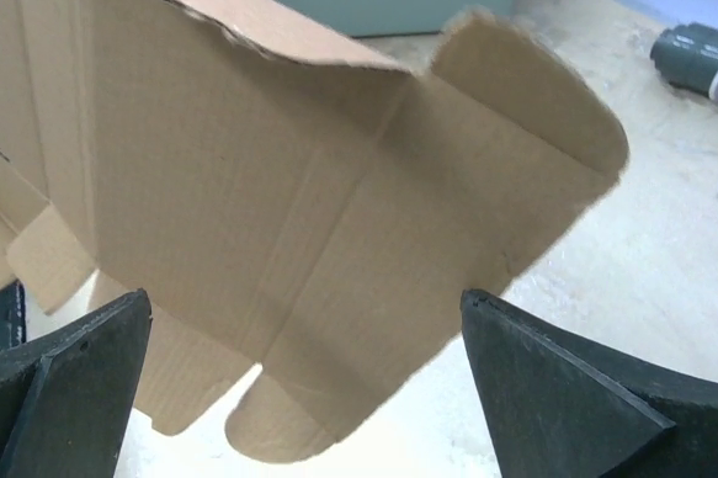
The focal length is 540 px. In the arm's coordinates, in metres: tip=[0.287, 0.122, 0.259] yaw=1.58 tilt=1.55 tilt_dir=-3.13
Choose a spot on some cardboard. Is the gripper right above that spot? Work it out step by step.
Cardboard: pixel (274, 170)
Where the gripper would land: below the image
Error right in the image ~ -0.006 m
Error up in the image ~ 0.028 m
Image right, in the arm's axes = (cos(yaw), sin(yaw)) = (cos(1.58), sin(1.58)) = (-0.009, 1.000)
Image up, in the arm's axes = (-sin(yaw), cos(yaw)) = (-1.000, -0.009)
Move = error right * image right + error up * image up = -0.006 * (-0.009, 1.000) + 0.028 * (-1.000, -0.009) = (-0.028, -0.006) m
Target = tip + move = (0.287, 0.122) + (-0.028, -0.006) = (0.259, 0.116) m
Distance to move = sqrt((-0.028)**2 + (-0.006)**2) = 0.029 m
Lined up (within 0.02 m)? 0.029 >= 0.02, so no
